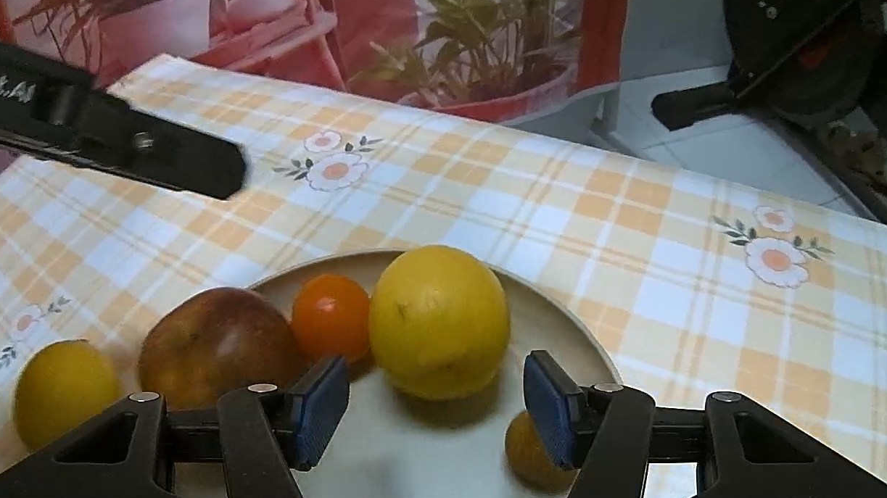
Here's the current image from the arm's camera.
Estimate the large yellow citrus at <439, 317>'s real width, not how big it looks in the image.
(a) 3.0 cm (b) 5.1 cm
b
